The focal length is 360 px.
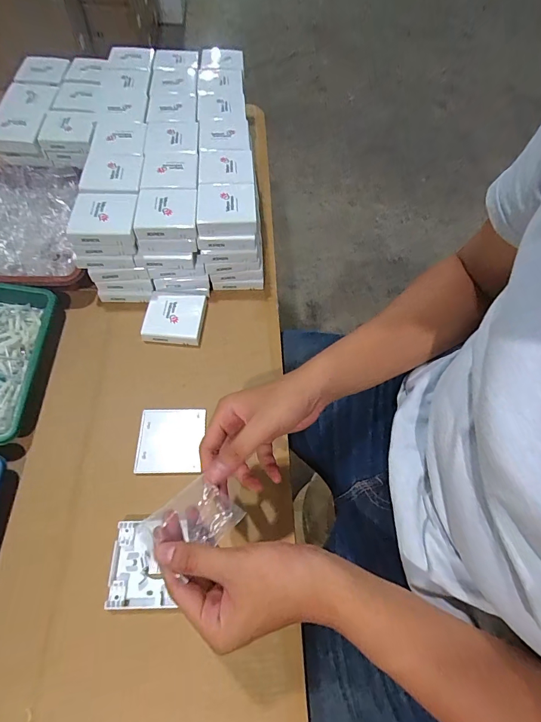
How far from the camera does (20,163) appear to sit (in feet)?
2.057

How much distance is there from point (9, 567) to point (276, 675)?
0.307 meters

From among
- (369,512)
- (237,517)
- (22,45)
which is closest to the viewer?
(237,517)

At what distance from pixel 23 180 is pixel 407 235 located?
5.325ft

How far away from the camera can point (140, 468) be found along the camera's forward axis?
0.462 m

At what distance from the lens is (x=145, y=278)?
0.560 m

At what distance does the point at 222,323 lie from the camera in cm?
57.8

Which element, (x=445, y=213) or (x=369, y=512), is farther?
(x=445, y=213)

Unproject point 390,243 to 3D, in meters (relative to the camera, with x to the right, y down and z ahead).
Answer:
(0.582, -0.568, 1.749)

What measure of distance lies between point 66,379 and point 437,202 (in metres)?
1.929

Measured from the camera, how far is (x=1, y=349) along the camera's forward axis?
50.7 centimetres

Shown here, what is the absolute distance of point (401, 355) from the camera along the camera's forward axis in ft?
1.313

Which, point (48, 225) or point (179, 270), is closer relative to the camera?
point (179, 270)

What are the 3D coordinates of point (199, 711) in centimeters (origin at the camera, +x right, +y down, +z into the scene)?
(-7.1, 35.0, 36.1)

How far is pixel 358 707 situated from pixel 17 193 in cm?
84.1

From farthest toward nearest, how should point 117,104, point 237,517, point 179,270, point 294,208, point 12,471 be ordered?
point 294,208
point 117,104
point 179,270
point 12,471
point 237,517

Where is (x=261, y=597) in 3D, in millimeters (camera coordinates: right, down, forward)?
(-6, 168, 257)

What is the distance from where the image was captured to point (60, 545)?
0.416m

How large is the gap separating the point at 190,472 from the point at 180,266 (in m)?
0.298

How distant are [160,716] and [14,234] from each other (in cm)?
67.5

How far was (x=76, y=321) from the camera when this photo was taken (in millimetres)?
573

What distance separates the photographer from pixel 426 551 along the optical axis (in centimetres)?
34.1

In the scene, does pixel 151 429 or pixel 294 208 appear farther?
pixel 294 208
